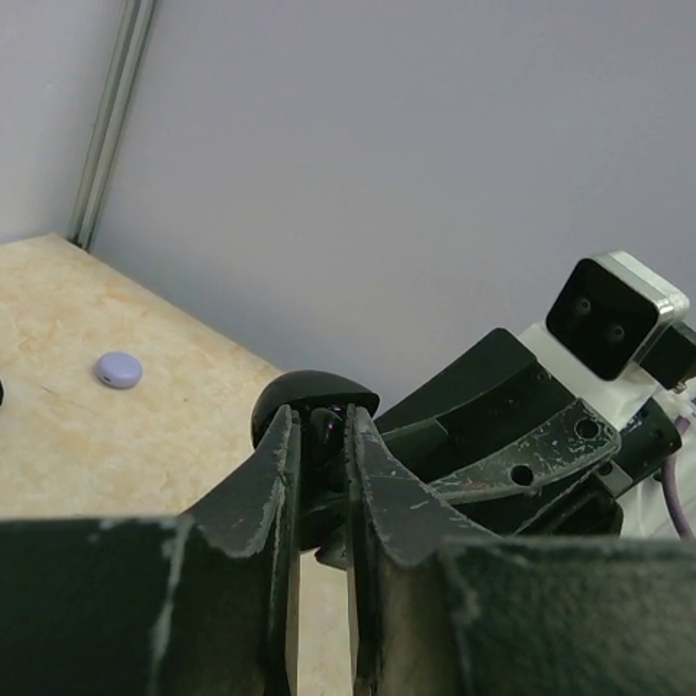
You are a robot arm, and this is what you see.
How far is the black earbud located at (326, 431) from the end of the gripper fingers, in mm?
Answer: 7
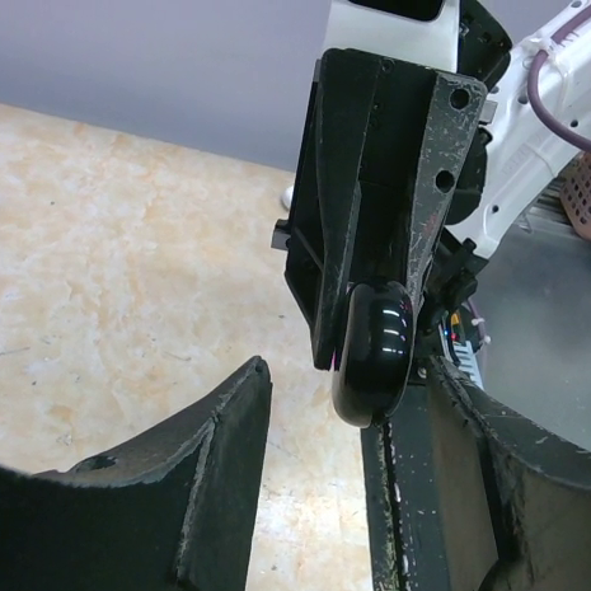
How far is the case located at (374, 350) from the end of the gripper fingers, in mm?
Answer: 13
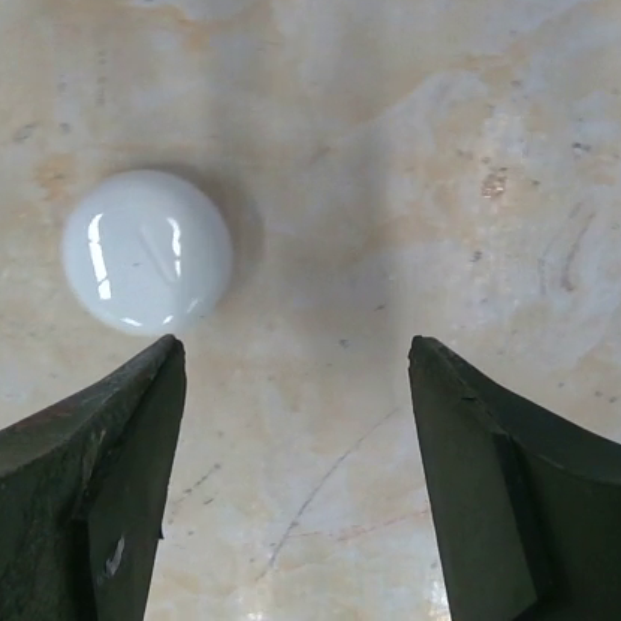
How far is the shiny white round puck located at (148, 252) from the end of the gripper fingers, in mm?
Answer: 60
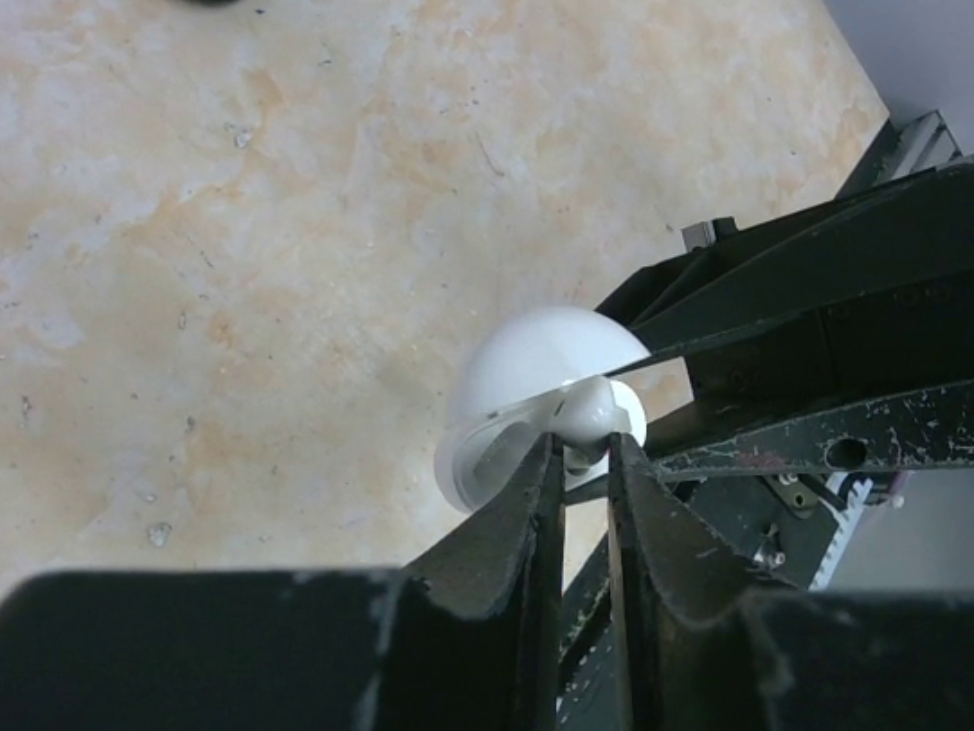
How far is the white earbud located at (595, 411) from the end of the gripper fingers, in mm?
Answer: 11
